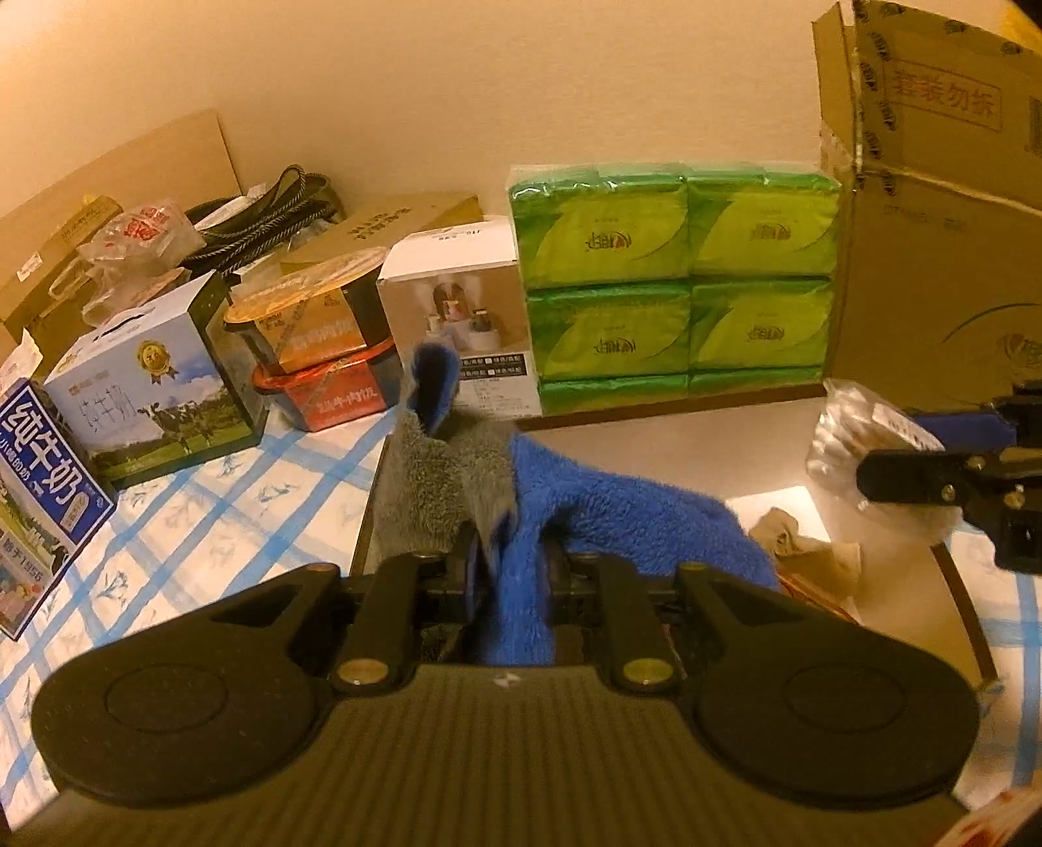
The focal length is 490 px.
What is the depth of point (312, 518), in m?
0.45
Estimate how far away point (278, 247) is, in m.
0.97
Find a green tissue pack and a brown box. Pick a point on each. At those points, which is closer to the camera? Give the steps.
Green tissue pack: pixel (605, 330), depth ≈ 38.2 cm
Brown box: pixel (381, 221), depth ≈ 94.4 cm
Comparison: 38.2 < 94.4
Closer to the camera: green tissue pack
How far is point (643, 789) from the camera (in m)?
0.04
